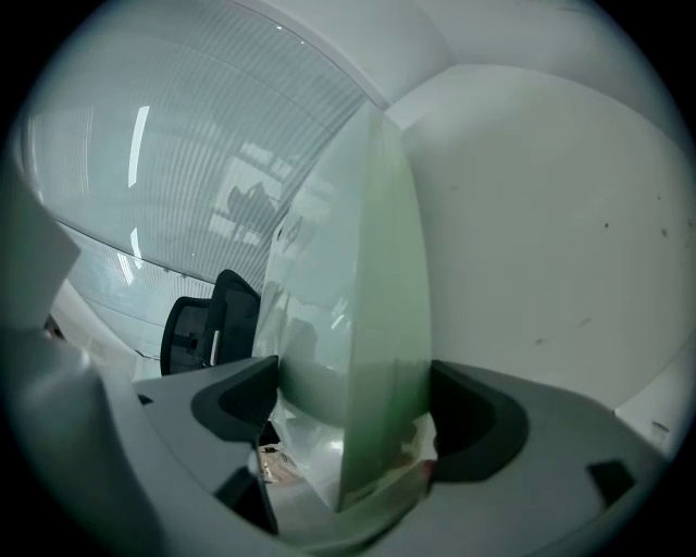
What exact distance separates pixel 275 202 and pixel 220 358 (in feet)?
1.710

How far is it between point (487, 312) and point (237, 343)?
22.74 inches

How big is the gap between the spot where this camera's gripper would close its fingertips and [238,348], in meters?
0.484

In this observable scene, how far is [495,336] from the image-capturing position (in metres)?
0.095

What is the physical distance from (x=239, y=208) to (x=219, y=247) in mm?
242

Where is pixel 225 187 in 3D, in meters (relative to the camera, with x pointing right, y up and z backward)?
(-0.413, 0.302, -0.431)

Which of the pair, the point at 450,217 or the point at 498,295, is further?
the point at 450,217

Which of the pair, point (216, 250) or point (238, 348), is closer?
point (238, 348)

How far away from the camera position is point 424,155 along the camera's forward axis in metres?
0.183

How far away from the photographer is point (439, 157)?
166 millimetres

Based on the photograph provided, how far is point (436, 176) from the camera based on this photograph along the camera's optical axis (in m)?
0.164

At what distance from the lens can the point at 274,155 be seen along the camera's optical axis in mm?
397

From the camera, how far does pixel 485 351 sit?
97mm

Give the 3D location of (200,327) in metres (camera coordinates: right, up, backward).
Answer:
(-0.427, -0.144, -0.365)

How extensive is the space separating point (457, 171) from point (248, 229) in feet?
2.250

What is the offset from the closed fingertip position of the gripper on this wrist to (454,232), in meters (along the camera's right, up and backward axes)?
(0.108, 0.097, -0.033)

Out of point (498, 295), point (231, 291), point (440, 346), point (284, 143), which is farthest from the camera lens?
point (231, 291)

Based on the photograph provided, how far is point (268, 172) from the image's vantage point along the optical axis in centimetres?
43.4

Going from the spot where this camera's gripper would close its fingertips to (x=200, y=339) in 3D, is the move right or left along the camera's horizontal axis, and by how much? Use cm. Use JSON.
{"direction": "left", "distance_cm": 37.7}

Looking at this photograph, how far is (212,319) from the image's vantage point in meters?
0.375

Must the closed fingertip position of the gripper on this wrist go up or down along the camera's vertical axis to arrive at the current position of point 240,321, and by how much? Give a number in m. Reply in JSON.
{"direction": "down", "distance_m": 0.090}

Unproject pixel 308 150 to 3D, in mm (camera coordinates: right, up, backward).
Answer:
(-121, 378, -408)

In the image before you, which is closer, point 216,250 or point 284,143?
point 284,143

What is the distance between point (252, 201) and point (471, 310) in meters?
0.653

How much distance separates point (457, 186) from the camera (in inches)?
5.68

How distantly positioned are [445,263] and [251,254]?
77.1 centimetres

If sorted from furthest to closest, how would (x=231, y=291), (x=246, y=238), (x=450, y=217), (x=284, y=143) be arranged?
(x=246, y=238) > (x=231, y=291) > (x=284, y=143) > (x=450, y=217)
